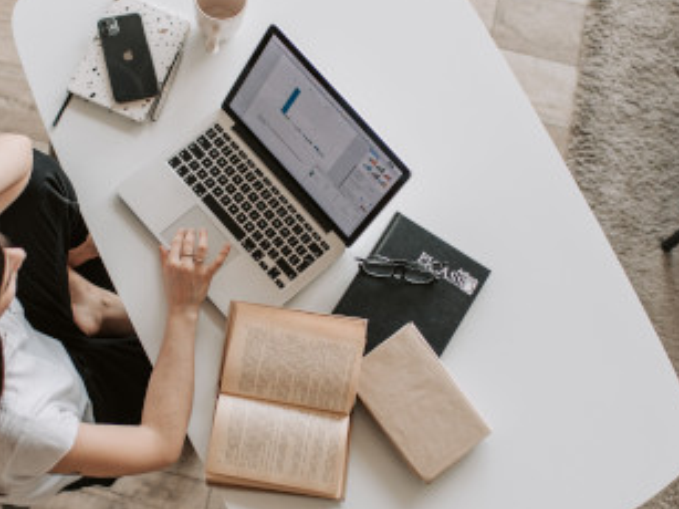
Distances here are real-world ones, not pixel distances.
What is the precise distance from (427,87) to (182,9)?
0.41 m

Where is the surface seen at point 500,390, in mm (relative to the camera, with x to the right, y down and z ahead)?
(231, 196, 1238)

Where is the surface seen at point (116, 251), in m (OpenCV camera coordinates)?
(-0.33, 0.00, 1.26)

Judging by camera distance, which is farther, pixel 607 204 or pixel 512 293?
pixel 607 204

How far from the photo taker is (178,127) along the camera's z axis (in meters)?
1.30

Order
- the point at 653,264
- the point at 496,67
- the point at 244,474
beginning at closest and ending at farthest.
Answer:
the point at 244,474, the point at 496,67, the point at 653,264

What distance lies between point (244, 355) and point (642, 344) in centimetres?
58

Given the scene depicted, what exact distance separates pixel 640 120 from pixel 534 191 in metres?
0.98

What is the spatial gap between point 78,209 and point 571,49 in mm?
1353

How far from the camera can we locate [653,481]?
1.23 meters

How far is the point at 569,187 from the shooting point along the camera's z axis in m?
1.31

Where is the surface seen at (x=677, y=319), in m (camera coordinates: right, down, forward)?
(0.79, 0.15, 2.04)

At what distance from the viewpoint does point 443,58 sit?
53.1 inches

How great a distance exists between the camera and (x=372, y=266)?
125cm

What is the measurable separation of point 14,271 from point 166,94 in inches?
14.7

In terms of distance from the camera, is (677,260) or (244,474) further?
(677,260)

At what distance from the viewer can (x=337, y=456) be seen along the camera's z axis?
3.79 feet

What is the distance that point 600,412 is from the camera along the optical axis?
125 centimetres

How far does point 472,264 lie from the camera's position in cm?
126

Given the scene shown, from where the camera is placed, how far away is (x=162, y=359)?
1.19 meters

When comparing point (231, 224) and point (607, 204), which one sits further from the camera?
point (607, 204)

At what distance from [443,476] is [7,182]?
0.77 meters

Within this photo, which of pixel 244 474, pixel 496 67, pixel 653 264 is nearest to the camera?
pixel 244 474
